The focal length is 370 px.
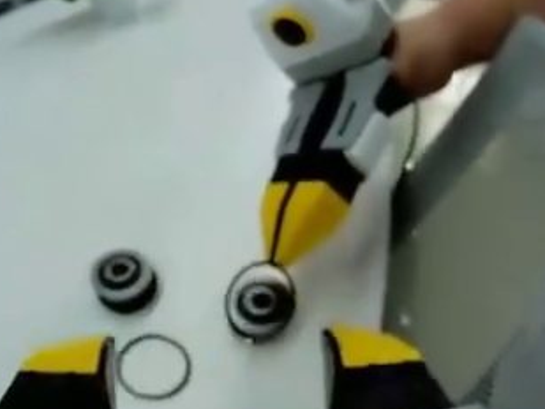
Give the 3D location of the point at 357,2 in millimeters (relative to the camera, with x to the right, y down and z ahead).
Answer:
(54, -116, 194)

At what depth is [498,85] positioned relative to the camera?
0.23 metres

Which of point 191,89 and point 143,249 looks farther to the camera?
point 191,89

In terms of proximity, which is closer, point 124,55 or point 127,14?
point 124,55

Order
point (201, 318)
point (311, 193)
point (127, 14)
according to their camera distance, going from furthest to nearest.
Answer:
point (127, 14) → point (201, 318) → point (311, 193)

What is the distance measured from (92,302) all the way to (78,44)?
0.58m

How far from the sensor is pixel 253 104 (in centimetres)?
42.7

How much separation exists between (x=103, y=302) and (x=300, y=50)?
8.09 inches

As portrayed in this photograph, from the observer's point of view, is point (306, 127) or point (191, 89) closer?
point (306, 127)

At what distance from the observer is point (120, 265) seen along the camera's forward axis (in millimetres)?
229

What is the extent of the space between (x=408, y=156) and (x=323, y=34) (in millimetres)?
202

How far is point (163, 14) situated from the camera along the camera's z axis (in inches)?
28.92

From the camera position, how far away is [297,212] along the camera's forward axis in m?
0.20

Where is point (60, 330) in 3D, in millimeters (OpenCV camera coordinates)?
(-133, 87, 207)

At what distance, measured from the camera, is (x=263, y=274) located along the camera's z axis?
0.26 meters

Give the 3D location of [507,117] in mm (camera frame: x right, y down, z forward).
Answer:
(176, -57, 233)

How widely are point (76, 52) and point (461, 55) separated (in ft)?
2.02

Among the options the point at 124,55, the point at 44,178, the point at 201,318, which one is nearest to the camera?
the point at 201,318

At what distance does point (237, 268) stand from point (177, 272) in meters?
0.04

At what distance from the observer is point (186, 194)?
0.31 m

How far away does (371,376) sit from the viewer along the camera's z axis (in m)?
0.09

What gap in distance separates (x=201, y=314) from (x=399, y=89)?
18.4 cm

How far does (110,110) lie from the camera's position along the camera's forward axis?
0.41m
